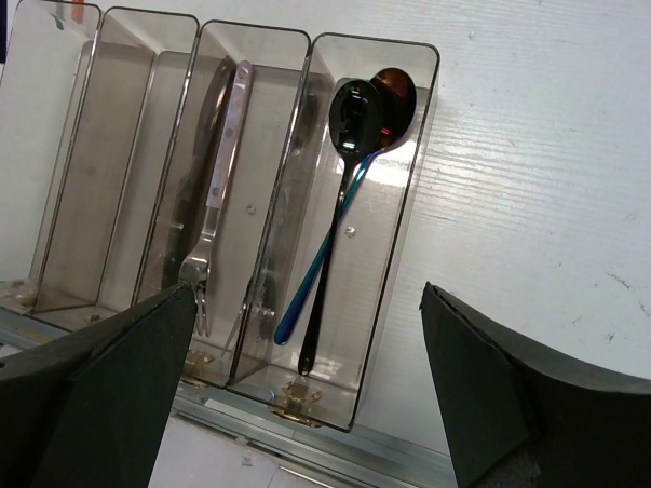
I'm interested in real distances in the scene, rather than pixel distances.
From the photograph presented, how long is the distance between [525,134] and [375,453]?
242mm

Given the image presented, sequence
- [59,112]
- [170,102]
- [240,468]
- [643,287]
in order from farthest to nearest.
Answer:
[59,112] > [170,102] > [240,468] > [643,287]

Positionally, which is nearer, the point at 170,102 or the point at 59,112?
the point at 170,102

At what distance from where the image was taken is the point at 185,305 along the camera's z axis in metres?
0.139

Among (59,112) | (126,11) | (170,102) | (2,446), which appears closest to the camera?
(2,446)

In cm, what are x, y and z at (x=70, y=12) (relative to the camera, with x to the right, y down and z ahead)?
(-19.1, -17.4, 31.6)

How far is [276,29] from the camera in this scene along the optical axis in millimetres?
264

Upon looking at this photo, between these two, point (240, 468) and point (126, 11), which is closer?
point (126, 11)

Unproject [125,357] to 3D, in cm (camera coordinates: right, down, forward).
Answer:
(-4.7, 2.7, 9.8)

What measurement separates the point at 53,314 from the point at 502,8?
15.17 inches

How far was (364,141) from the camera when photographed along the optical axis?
0.944 ft

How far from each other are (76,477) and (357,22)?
322mm

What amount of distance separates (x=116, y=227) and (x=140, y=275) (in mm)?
94

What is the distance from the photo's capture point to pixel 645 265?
0.853 feet

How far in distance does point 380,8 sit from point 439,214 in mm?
159

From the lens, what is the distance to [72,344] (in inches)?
3.48

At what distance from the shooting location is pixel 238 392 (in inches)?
9.96

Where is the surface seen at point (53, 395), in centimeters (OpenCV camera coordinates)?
(-4.7, 2.6, 7.2)

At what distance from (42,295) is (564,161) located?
378 millimetres

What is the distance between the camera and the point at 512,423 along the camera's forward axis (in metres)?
0.078

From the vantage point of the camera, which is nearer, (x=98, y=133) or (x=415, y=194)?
(x=415, y=194)

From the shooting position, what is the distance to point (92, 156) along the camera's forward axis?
0.319m

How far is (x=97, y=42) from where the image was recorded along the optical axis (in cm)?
29.2
